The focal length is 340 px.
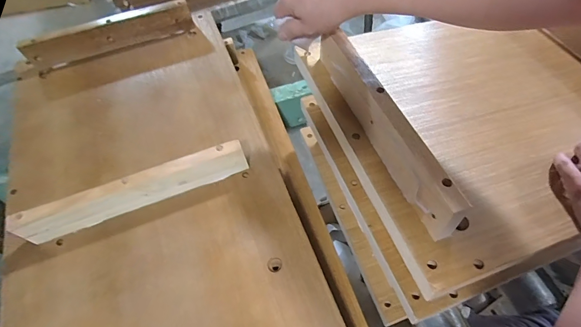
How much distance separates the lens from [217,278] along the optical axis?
45.7 centimetres

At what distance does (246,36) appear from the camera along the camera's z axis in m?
1.907

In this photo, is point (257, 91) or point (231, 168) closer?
point (231, 168)

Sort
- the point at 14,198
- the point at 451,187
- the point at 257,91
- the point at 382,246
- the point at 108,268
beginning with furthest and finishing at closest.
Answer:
the point at 257,91, the point at 14,198, the point at 108,268, the point at 382,246, the point at 451,187

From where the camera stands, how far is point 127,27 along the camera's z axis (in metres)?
0.717

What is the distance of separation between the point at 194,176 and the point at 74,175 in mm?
219

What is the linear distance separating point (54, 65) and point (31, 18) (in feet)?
1.852

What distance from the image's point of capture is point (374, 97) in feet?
1.227

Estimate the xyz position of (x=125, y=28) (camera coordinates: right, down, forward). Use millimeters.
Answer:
(-319, -261, 718)

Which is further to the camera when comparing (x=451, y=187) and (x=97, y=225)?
(x=97, y=225)

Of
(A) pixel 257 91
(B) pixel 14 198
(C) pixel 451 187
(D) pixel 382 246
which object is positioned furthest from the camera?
(A) pixel 257 91

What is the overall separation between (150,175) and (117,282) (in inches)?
5.89

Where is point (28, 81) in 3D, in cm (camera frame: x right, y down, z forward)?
(-48.7, -15.0, 70.0)

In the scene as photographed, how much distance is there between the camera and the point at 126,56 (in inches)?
28.36

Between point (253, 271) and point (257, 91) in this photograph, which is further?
point (257, 91)

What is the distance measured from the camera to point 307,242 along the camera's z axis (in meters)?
0.472

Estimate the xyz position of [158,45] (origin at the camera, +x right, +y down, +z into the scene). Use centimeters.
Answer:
(-26.5, -23.8, 73.9)

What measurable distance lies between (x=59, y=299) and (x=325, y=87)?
0.450 m

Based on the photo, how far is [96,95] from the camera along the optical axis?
669 mm

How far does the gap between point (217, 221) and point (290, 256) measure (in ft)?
0.391

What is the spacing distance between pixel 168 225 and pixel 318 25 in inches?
13.56

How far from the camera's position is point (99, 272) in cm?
48.7

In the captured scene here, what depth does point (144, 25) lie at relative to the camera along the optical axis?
72.0 cm
